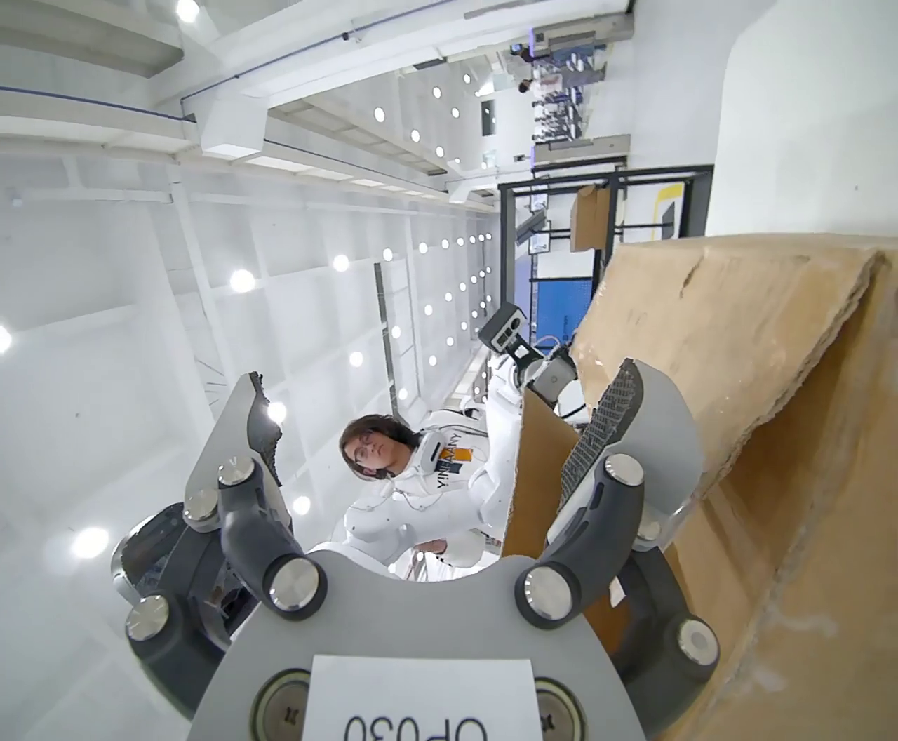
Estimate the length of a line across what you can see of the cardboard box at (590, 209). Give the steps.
Real span ≈ 22.9 cm
Opposite edges: (587, 249), (592, 185)
Span in the image = √((592 - 587)² + (249 - 185)²) = 64 px
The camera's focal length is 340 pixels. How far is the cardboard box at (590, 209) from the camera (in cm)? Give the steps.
Depth = focal length · real span / span in the image = 340 · 22.9 / 64 = 121.7 cm
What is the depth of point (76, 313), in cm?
241.5
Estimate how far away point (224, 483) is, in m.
0.08
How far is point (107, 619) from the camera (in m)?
2.44
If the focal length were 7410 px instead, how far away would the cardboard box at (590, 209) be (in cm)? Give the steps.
Depth = focal length · real span / span in the image = 7410 · 22.9 / 64 = 2651.4 cm
